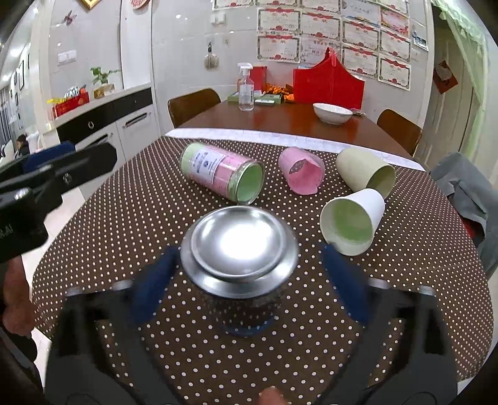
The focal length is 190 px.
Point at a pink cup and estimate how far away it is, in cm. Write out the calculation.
Location: (300, 171)
Endpoints: (290, 189), (309, 152)
Apparent size = sqrt((309 - 290)^2 + (189 - 152)^2) = 42 px
True size ≈ 6.6 cm
Depth = focal length * true size / apparent size = 190 * 6.6 / 42 = 29.9 cm
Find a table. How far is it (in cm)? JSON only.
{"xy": [93, 218], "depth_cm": 24.9}
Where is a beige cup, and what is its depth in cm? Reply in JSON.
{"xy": [365, 171], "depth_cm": 25.8}
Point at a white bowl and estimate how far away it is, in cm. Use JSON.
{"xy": [331, 112], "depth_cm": 62.7}
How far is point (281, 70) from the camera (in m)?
1.05
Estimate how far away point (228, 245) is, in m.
0.09
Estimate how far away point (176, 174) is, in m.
0.36
